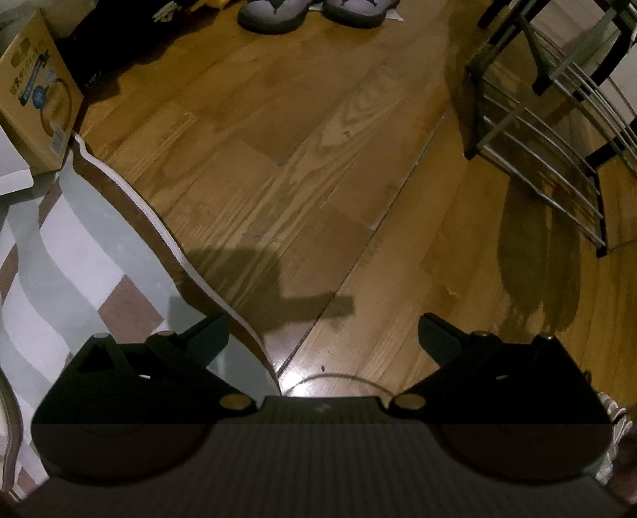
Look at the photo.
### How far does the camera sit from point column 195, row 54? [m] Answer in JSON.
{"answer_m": 0.377}

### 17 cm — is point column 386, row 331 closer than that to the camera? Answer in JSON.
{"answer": false}

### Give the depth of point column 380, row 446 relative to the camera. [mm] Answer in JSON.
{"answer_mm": 47}

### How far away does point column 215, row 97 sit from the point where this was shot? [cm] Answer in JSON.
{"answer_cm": 36.0}

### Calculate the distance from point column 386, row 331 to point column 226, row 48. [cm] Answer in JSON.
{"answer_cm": 48.8}

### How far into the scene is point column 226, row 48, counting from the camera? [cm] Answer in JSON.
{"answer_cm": 39.2}

